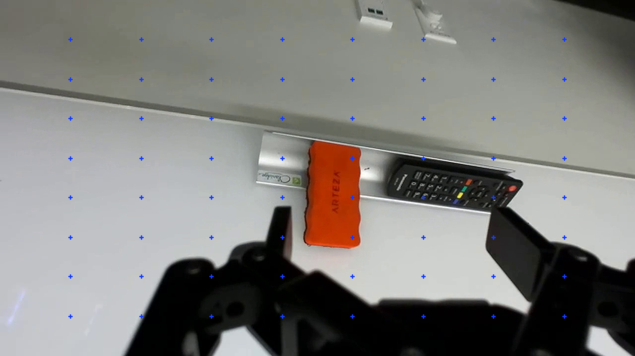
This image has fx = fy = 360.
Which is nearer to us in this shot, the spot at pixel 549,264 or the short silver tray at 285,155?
the spot at pixel 549,264

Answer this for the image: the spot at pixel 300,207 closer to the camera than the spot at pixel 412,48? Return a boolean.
true

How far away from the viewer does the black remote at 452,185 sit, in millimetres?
roughly 428 mm

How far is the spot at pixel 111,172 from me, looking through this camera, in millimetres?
roughly 393 mm

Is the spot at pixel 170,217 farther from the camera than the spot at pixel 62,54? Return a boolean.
false

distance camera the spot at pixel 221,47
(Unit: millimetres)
roughly 576 mm

